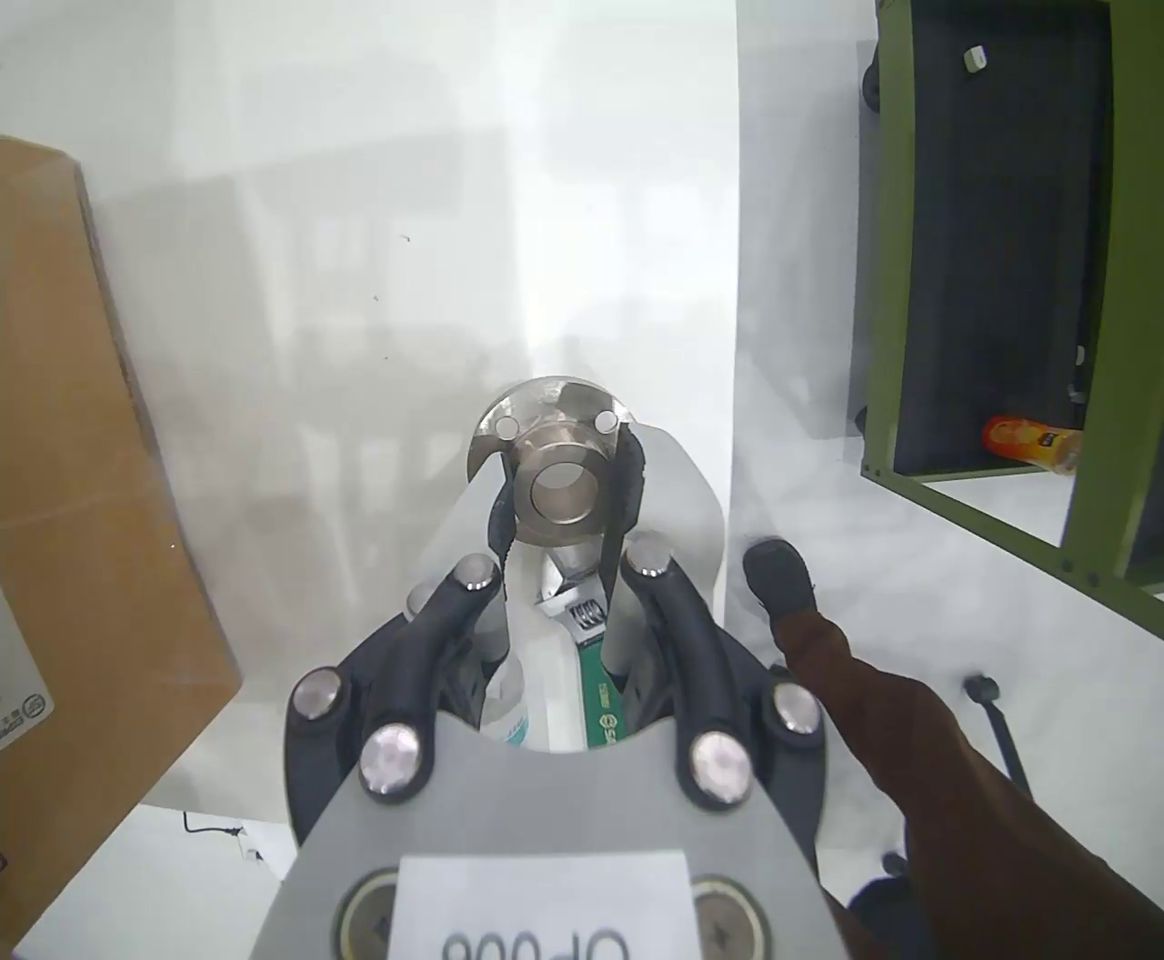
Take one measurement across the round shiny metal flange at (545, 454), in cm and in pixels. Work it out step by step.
Real size ≈ 5.1 cm
Opposite edges: (523, 541), (565, 377)
Apparent size = sqrt((565 - 523)^2 + (541 - 377)^2) = 169 px
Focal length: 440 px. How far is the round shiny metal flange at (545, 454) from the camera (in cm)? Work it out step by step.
Depth = focal length * real size / apparent size = 440 * 5.1 / 169 = 13.3 cm
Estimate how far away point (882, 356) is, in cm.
58.9
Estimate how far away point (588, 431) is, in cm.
12.8
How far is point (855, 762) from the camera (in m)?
0.947
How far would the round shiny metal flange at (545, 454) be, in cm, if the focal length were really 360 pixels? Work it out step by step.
Depth = focal length * real size / apparent size = 360 * 5.1 / 169 = 10.9 cm
